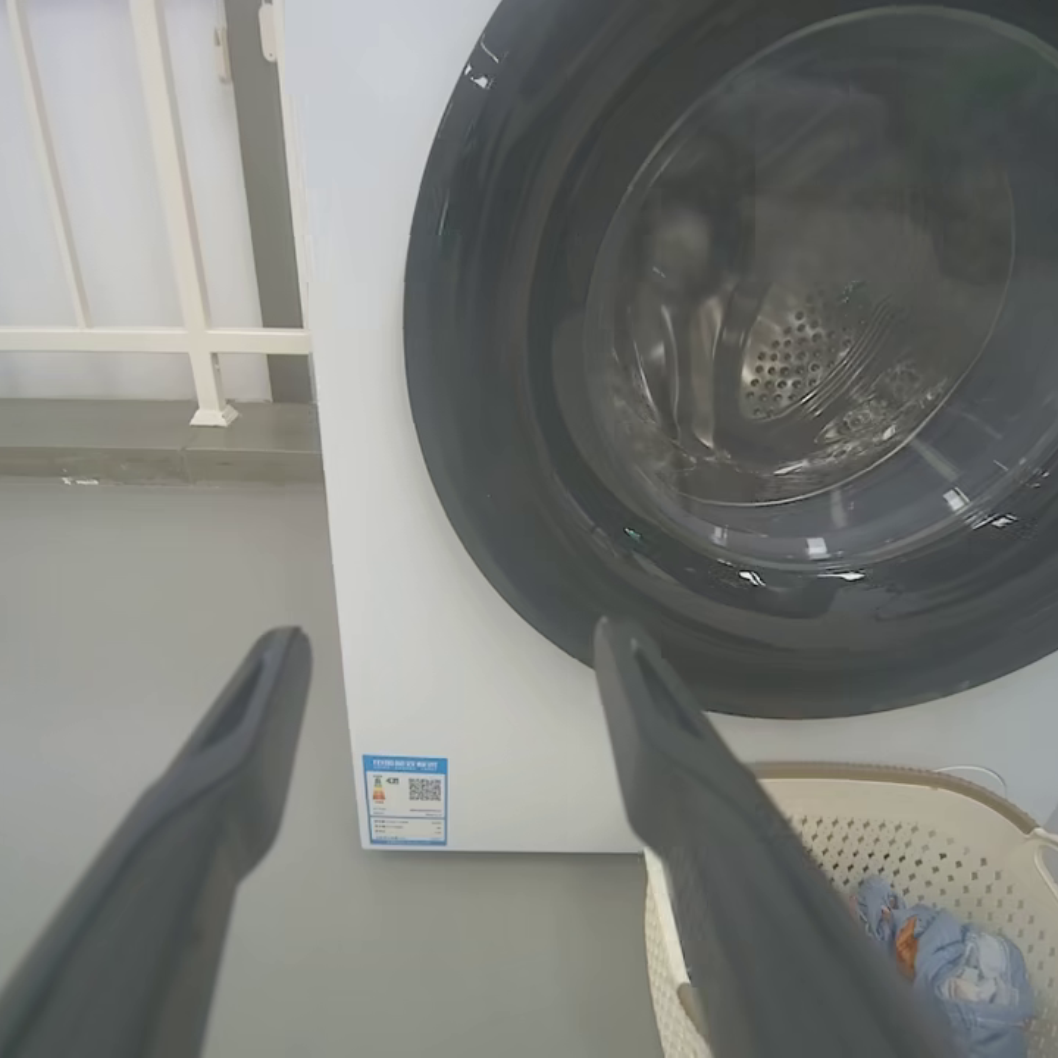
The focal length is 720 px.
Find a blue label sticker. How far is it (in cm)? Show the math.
Pixel: (404, 781)
Opposite edges: (365, 800), (445, 800)
Size in the image = 445 - 365 = 80 px
Physical size ~ 6.5 cm
Depth = focal length * physical size / size in the image = 720 * 6.5 / 80 = 58.5 cm
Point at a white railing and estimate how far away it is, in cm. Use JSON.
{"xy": [228, 340], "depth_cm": 130.0}
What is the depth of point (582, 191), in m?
0.35
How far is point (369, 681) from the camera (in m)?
0.52
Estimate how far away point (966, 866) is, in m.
0.55
